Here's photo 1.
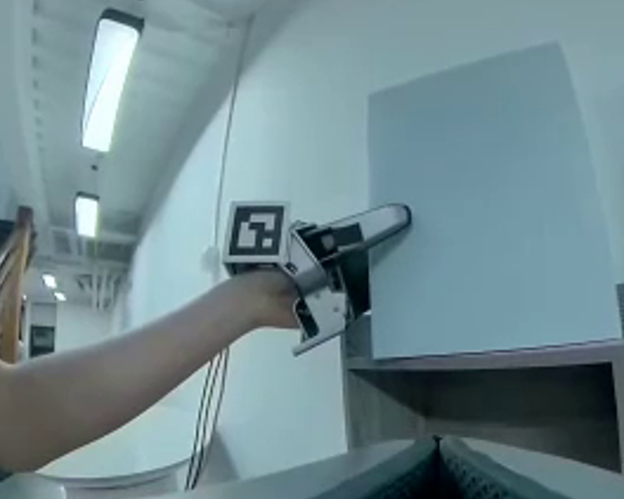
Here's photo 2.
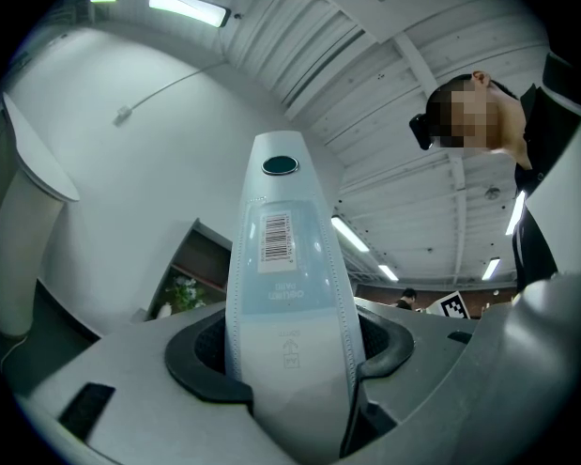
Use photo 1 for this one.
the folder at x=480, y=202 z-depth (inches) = 12
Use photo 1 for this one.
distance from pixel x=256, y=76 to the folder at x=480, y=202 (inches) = 51
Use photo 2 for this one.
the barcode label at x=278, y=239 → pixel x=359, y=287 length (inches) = 258
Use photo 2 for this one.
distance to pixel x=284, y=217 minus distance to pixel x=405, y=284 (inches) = -144
